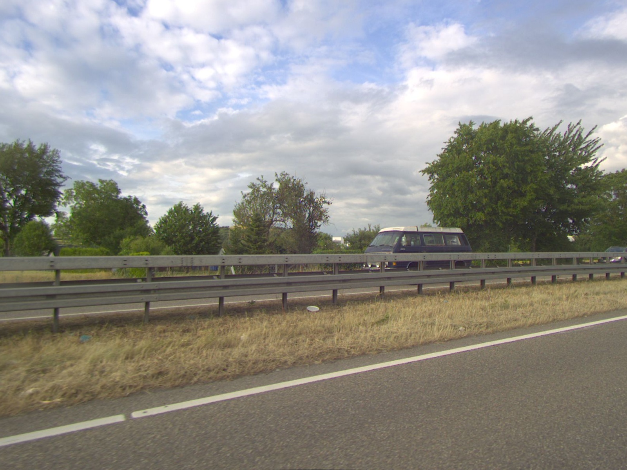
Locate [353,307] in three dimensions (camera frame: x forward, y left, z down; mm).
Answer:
(8117, -846, 1477)

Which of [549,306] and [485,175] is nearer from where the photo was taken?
[549,306]

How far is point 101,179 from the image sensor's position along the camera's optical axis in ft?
210

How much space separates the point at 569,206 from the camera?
30349mm

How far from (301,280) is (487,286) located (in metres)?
6.16

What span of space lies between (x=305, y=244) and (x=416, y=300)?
114ft

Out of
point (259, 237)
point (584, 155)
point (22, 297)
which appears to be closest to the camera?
point (22, 297)

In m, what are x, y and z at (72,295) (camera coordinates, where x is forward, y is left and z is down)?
(5.92, 3.67, 0.88)

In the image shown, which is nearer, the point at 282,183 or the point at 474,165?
the point at 474,165

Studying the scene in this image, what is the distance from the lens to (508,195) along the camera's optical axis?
2904 centimetres

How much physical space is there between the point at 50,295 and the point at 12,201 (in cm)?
5503

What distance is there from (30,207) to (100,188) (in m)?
14.3

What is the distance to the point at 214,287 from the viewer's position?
7.04 meters

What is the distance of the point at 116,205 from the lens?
2328 inches

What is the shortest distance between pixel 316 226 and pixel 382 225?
23.9 ft

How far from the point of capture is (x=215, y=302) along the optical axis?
8422 mm

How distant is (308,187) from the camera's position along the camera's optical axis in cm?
4305

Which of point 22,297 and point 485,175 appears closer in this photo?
point 22,297

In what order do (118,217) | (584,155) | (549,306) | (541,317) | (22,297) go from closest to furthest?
(22,297) → (541,317) → (549,306) → (584,155) → (118,217)

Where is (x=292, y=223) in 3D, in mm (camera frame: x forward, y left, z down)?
(40862, 2210, -1181)

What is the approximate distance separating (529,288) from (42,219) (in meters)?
43.3

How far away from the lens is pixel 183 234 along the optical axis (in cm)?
4258

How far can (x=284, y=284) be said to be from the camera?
7.67 m
